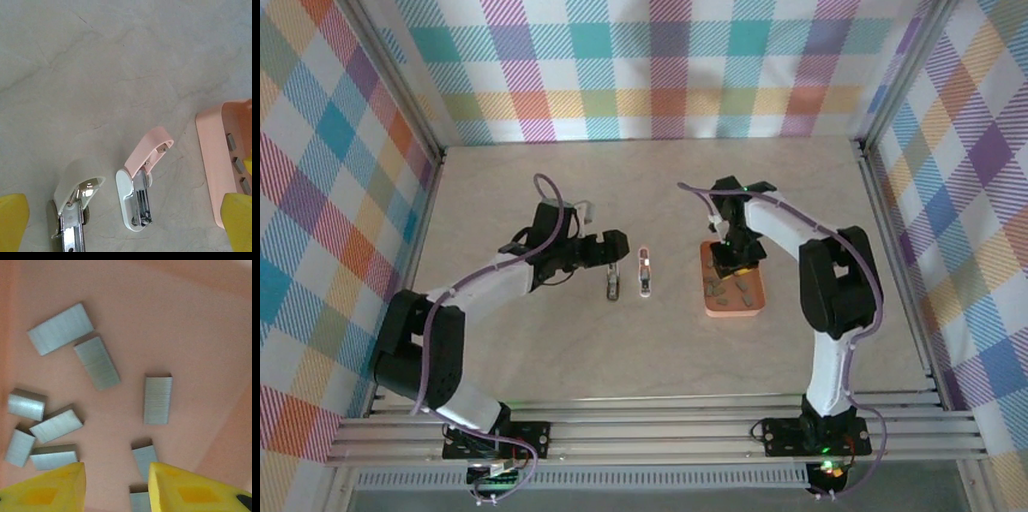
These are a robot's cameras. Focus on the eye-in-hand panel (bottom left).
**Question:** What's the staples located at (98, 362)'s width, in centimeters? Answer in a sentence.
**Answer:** The span of the staples located at (98, 362) from edge to edge is 1.2 centimeters.

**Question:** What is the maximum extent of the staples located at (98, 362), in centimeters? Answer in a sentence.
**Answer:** The physical length of the staples located at (98, 362) comes to roughly 2.4 centimeters.

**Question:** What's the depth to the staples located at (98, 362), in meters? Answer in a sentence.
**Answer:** Along the camera's viewing axis, the staples located at (98, 362) is 0.097 meters out.

